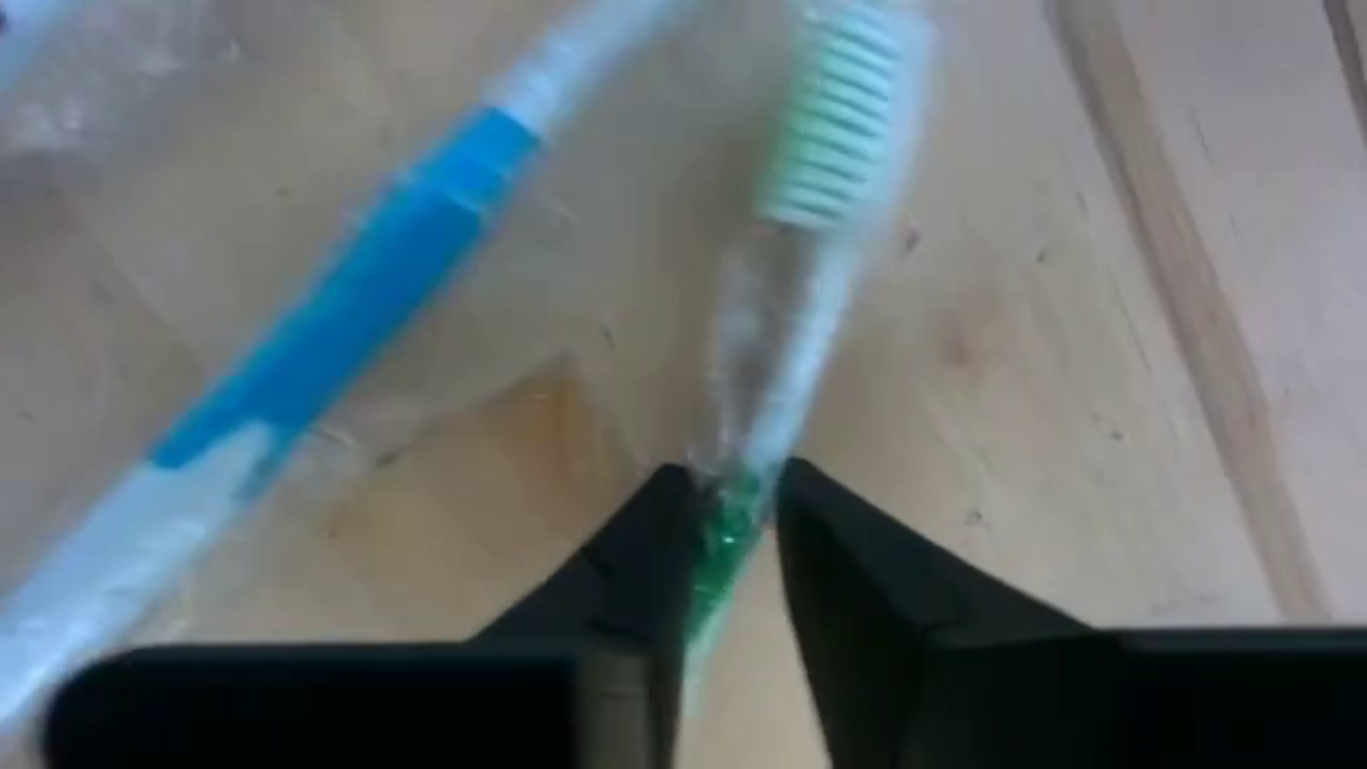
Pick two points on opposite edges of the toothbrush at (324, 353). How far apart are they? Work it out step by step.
Real size ≈ 1.1 cm
Endpoints: (284, 316), (352, 379)
Apparent size = √((352 − 284)² + (379 − 316)²) = 93 px
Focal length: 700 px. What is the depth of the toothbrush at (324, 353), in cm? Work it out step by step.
Depth = focal length × real size ÷ apparent size = 700 × 1.1 ÷ 93 = 8.3 cm
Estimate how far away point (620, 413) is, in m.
0.092
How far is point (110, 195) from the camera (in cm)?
7.8
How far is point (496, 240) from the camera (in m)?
0.084
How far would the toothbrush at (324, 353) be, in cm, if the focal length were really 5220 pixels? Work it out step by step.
Depth = focal length × real size ÷ apparent size = 5220 × 1.1 ÷ 93 = 61.7 cm
